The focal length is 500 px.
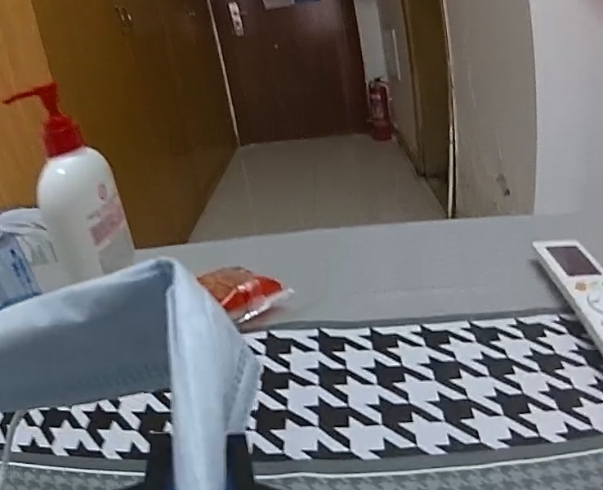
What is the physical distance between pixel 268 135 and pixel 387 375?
3.695m

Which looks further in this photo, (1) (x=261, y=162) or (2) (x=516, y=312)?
(1) (x=261, y=162)

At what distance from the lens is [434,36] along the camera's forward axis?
95.96 inches

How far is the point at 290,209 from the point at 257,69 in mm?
1565

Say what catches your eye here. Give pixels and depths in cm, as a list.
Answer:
- blue mask (115,334): 13.1 cm

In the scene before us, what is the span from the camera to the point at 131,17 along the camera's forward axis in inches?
74.39

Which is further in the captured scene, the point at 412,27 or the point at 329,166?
the point at 329,166

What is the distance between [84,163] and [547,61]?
1161 millimetres

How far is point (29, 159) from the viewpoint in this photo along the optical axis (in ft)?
4.420

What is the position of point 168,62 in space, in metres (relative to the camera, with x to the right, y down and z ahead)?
(-0.626, -0.937, 2.356)

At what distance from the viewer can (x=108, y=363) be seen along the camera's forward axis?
0.447 ft

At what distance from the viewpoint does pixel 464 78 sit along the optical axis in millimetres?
1718

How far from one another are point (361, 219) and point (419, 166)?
695 millimetres

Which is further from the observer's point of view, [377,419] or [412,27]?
[412,27]

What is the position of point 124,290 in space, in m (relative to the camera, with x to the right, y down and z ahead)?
(-0.046, 0.012, 0.125)

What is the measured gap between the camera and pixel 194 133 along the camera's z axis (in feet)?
8.934

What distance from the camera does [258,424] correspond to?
270 mm

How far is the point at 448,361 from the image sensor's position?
11.92 inches
